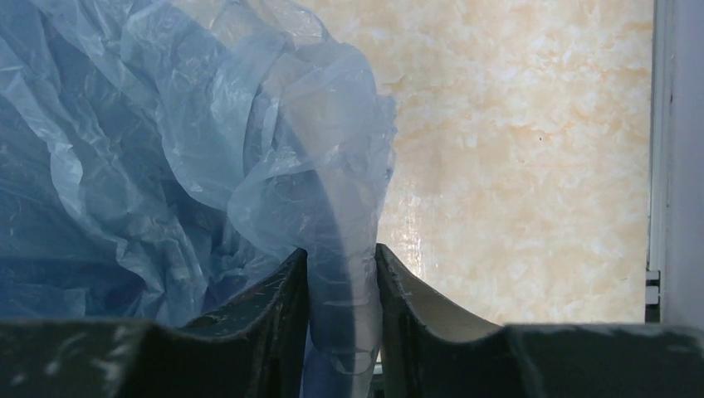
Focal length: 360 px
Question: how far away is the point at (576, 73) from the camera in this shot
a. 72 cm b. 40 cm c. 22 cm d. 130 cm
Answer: b

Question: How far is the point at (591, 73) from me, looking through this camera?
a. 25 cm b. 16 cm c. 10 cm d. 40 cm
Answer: d

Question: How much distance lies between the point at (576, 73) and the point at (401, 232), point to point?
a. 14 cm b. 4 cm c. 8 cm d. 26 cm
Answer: d

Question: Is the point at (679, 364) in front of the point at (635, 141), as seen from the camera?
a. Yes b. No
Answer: a

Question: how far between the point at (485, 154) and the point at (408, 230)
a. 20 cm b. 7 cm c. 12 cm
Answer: c

